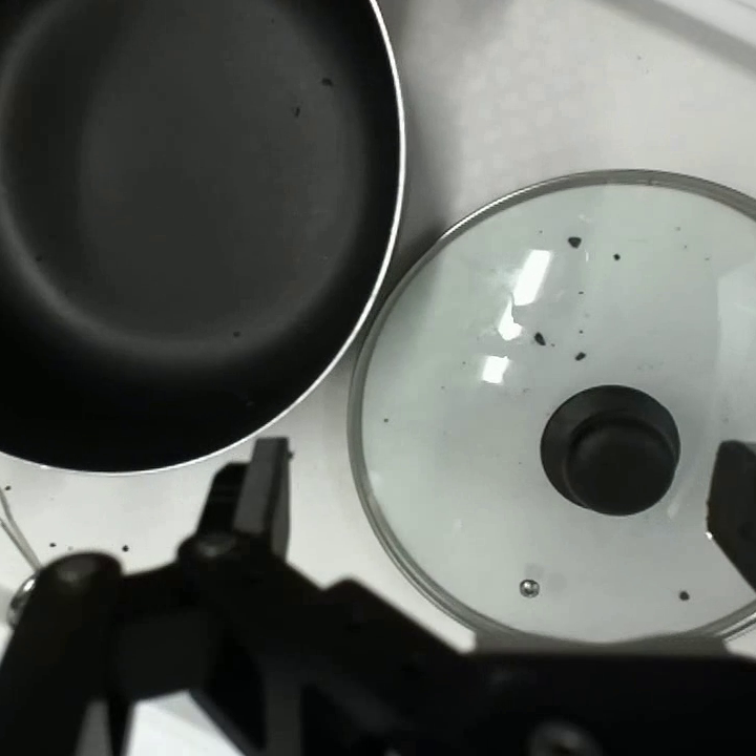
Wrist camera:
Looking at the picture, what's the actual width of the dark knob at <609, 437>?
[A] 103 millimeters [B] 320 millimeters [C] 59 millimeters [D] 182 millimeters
[C]
